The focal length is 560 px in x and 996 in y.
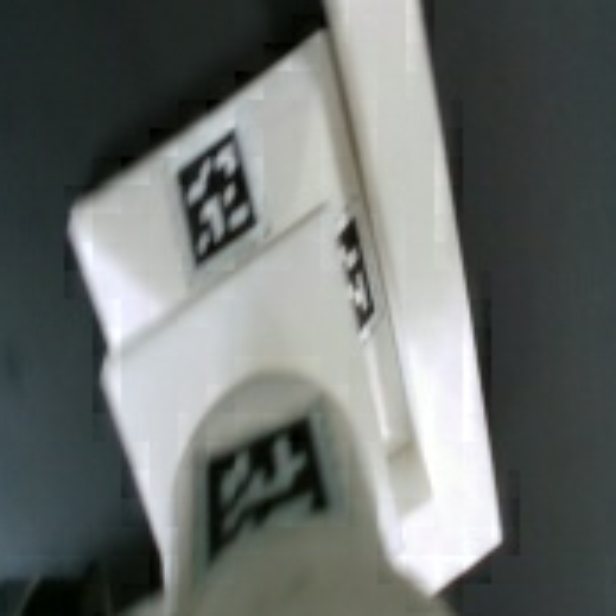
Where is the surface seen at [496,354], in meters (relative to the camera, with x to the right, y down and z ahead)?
(0.071, 0.010, 0.209)

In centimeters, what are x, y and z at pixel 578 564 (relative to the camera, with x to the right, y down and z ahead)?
(11.2, 6.0, 23.0)

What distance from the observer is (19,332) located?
0.611 ft

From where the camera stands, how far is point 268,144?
0.170 metres

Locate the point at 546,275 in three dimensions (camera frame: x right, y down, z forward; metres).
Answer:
(0.089, -0.007, 0.207)

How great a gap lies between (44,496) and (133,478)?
0.029 m

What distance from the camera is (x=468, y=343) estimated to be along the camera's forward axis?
0.567ft

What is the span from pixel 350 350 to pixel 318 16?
75 mm

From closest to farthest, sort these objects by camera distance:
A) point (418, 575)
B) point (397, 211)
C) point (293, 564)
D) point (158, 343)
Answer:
point (293, 564)
point (158, 343)
point (397, 211)
point (418, 575)

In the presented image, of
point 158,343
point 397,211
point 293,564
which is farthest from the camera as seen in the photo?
point 397,211

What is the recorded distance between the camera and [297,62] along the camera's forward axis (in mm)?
172

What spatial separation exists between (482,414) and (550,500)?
65 millimetres

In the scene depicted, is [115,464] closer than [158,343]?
No

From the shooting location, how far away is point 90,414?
194 millimetres

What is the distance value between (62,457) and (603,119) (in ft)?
0.659

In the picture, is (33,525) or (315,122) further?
(33,525)

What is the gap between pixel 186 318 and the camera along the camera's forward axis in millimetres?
128

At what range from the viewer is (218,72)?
0.591 ft

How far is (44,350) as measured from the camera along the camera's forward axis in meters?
0.188

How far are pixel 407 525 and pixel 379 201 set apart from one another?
0.063 metres

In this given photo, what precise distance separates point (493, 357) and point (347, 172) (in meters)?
0.075

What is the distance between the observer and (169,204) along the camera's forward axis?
6.73 inches

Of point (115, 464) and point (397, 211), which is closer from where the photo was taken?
point (397, 211)
